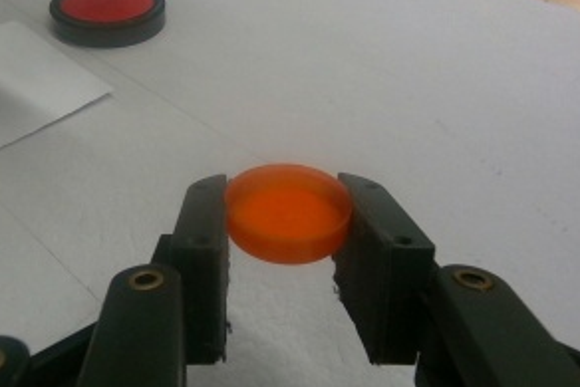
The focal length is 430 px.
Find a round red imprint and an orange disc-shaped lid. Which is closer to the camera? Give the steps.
Round red imprint: at (106, 2), depth ≈ 26.2 cm
Orange disc-shaped lid: at (289, 203), depth ≈ 8.2 cm
Compare the depths: 8.2 < 26.2
Closer to the camera: orange disc-shaped lid
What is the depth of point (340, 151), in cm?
20.3
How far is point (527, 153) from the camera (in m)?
0.212
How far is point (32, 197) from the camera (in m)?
0.172
